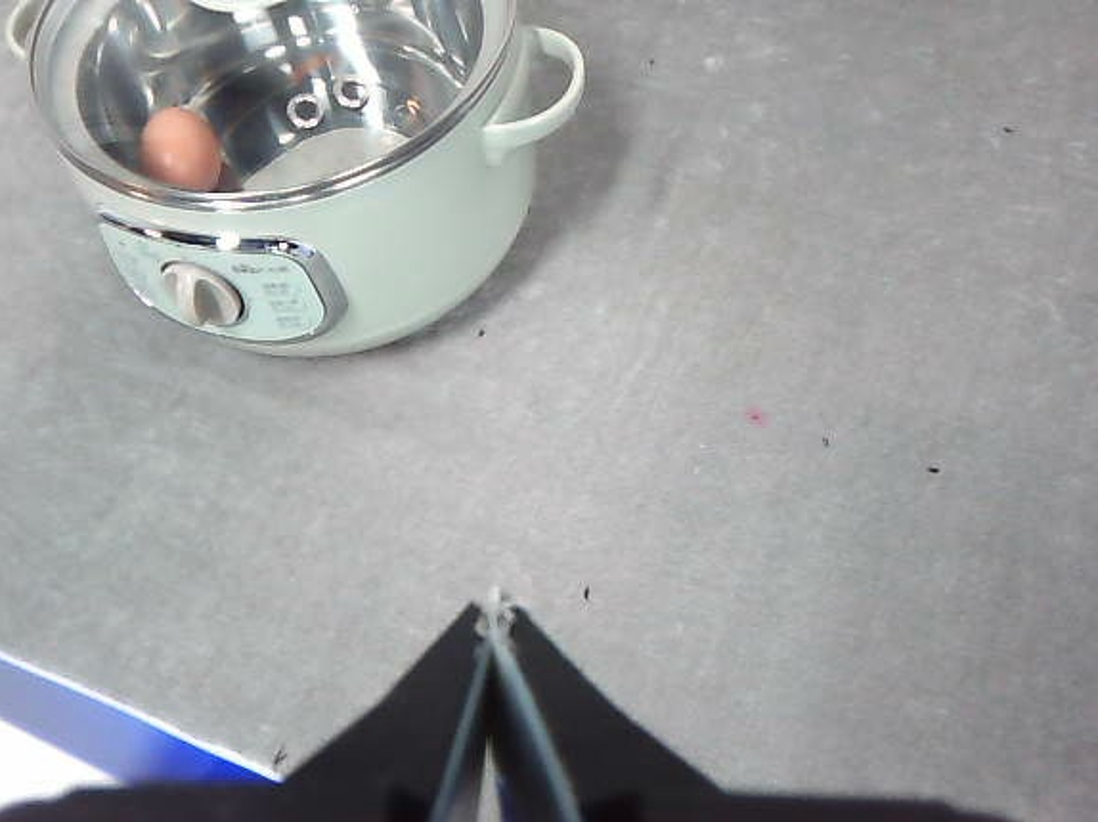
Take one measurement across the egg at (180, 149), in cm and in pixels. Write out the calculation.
Real size ≈ 4.1 cm
Endpoints: (140, 149), (220, 149)
Apparent size = 220 - 140 = 80 px
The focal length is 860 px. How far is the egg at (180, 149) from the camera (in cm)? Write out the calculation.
Depth = focal length * real size / apparent size = 860 * 4.1 / 80 = 44.1 cm
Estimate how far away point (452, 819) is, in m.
0.091
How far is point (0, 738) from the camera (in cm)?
40.7
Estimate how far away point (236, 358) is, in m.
0.496
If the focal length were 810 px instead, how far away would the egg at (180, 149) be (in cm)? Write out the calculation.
Depth = focal length * real size / apparent size = 810 * 4.1 / 80 = 41.5 cm
